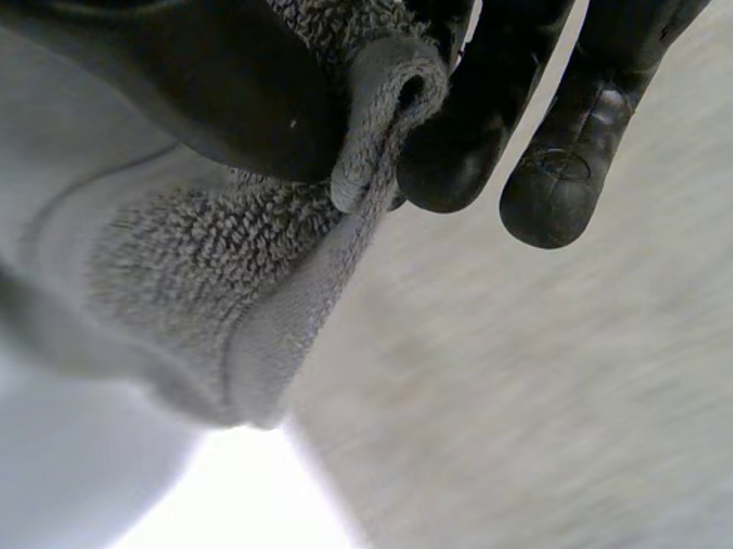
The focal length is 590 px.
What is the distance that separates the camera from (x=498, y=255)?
569mm

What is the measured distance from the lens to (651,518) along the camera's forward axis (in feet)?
1.876

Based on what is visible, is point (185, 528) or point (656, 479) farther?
point (656, 479)

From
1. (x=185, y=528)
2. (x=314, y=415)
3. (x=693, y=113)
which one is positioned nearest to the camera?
(x=185, y=528)

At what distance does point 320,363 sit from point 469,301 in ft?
0.558

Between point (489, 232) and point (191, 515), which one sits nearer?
point (191, 515)

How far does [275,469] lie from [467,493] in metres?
0.198

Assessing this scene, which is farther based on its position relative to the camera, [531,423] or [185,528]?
[531,423]

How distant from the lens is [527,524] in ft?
1.969

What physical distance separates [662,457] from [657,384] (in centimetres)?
7.1

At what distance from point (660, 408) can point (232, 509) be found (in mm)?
399

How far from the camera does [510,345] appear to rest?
22.76 inches

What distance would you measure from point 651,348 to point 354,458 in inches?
12.47

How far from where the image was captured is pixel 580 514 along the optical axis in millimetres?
587

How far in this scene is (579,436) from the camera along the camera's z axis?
0.576m

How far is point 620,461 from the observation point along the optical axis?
1.873 feet

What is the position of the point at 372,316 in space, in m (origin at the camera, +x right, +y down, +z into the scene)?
(0.006, 0.042, 0.605)

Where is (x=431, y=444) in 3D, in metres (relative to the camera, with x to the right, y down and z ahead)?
(0.067, 0.174, 0.610)

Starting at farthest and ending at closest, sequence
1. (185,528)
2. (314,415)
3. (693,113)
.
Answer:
(314,415)
(693,113)
(185,528)

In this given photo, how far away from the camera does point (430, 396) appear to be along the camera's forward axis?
0.603 metres

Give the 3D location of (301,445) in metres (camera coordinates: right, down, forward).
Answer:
(-0.071, 0.184, 0.638)

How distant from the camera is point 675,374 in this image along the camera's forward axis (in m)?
0.549

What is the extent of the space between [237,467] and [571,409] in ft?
1.049
